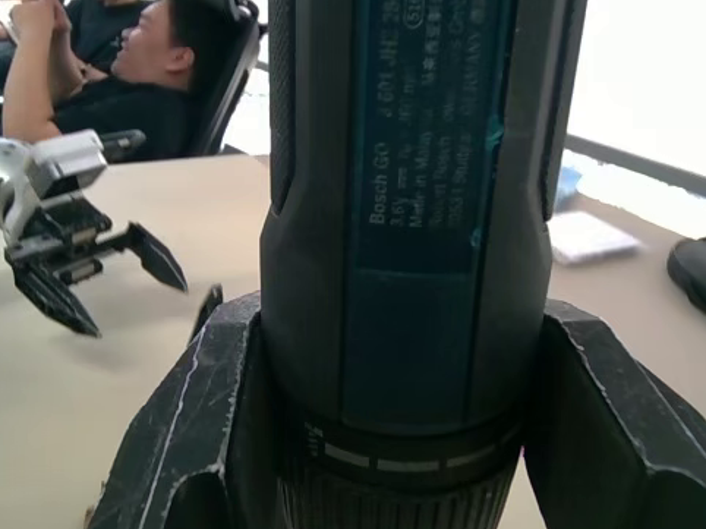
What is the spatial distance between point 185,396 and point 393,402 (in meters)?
0.024

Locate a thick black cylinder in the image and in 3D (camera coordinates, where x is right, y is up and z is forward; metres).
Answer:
(425, 188), at (0.008, 0.008, 0.060)

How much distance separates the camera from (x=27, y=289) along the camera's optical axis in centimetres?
37.8

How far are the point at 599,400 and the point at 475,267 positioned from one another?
0.066ft

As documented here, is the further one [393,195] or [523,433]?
[523,433]

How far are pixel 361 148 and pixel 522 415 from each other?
0.146 ft

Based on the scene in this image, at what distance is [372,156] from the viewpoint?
0.060m

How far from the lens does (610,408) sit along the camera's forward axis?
62mm

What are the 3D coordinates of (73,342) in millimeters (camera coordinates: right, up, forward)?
(-201, -55, 410)

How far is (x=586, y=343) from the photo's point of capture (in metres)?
0.072

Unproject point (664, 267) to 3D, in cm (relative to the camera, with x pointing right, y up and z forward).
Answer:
(35.5, -0.3, 65.3)

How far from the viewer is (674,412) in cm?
6.3

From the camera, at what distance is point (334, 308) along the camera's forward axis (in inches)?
2.62

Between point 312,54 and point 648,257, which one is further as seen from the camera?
point 648,257

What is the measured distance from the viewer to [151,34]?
0.950m

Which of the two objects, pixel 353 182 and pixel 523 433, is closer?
pixel 353 182

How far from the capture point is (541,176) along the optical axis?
64mm
